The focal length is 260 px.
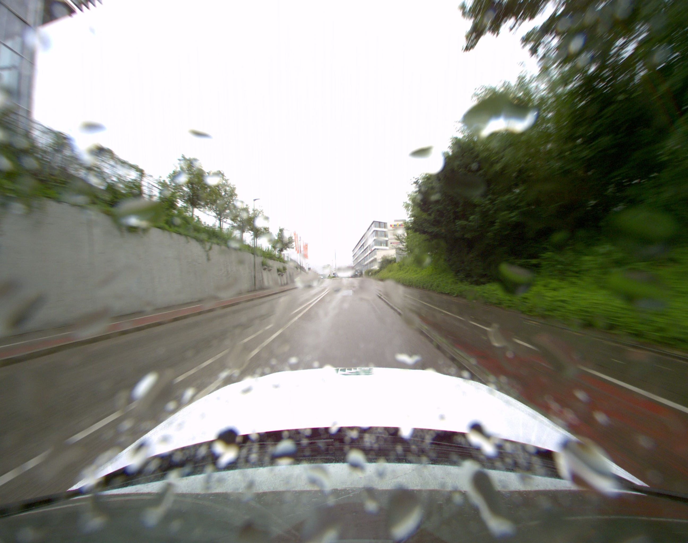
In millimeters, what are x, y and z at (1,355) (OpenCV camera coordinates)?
(-8433, 2055, 6243)

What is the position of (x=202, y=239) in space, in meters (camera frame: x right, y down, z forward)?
(-8.88, -1.84, 15.67)

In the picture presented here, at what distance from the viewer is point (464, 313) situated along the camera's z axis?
7.52m

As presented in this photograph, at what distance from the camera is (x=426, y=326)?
20.3 feet

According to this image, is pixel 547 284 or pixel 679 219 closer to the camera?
pixel 547 284

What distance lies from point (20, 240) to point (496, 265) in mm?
15189

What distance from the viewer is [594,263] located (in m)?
6.33

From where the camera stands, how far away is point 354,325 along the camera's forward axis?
7460 mm

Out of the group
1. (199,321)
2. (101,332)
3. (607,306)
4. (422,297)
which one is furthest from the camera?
(422,297)

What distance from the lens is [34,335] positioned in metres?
7.00

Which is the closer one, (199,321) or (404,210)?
(199,321)

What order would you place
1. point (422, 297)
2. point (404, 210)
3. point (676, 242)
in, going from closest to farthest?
point (676, 242)
point (422, 297)
point (404, 210)

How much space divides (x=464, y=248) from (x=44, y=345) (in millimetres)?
14314

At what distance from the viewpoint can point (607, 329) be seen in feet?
15.7

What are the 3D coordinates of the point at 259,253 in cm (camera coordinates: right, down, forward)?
(-882, -164, 2539)

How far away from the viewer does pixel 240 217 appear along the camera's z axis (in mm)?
22616

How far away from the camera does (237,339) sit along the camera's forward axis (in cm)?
637

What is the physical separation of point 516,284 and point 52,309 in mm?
13988

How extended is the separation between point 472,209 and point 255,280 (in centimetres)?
1871

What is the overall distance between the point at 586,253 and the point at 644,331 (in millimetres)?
2699

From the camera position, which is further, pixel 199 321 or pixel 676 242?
pixel 199 321

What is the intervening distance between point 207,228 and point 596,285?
2053 cm

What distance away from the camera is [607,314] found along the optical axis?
4.75 metres
